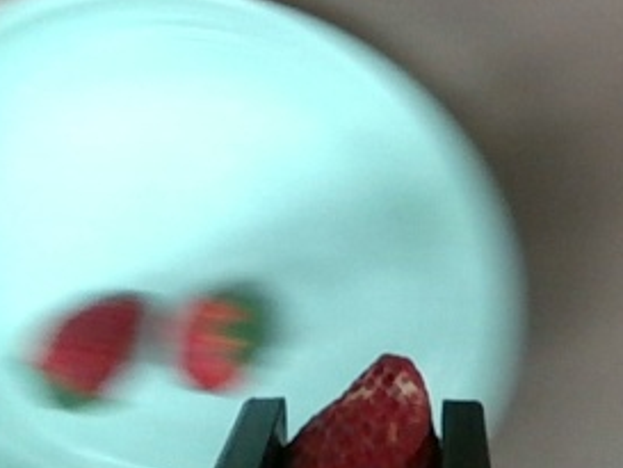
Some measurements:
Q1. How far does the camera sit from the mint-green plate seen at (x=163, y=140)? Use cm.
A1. 26.6 cm

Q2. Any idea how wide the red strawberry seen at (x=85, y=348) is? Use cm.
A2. 2.3 cm

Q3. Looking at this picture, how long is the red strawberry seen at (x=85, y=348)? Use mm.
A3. 36 mm

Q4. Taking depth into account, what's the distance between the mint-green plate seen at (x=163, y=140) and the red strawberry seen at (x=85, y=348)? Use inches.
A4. 2.6 in

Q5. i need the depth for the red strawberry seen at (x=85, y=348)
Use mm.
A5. 262 mm

